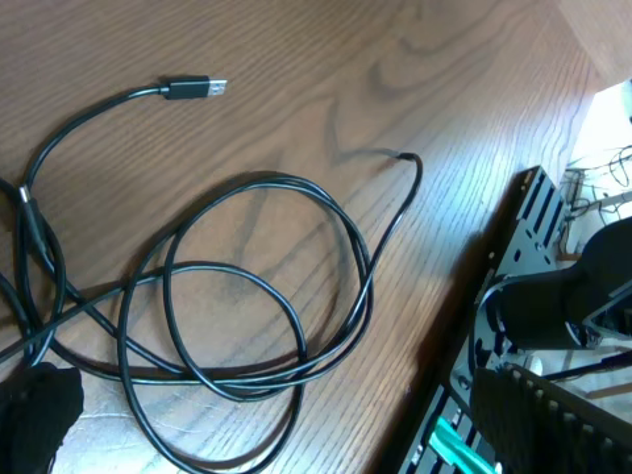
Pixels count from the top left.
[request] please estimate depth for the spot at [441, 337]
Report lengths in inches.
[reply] 14.7 in.
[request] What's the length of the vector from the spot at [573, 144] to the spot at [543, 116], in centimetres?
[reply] Roughly 7.4 cm.
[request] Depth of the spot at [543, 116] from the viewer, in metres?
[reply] It's roughly 0.582 m from the lens.
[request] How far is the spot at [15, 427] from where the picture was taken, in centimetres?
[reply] 7.3 cm, roughly.
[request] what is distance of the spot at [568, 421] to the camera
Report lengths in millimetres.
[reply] Close to 74 mm.
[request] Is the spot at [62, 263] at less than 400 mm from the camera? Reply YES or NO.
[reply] YES.
